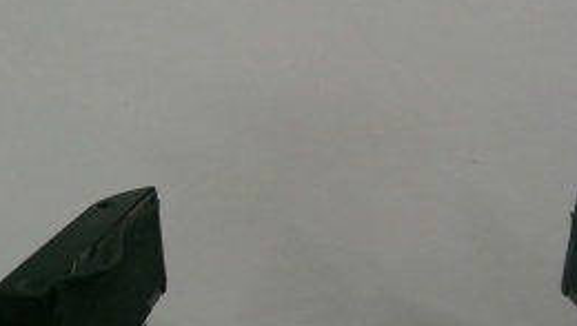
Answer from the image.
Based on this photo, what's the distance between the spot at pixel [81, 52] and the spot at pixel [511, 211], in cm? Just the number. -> 16
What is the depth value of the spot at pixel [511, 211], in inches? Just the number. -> 6
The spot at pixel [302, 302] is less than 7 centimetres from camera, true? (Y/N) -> N
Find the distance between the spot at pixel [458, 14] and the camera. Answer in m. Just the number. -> 0.20
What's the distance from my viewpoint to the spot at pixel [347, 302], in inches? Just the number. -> 5
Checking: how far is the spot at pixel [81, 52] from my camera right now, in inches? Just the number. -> 7
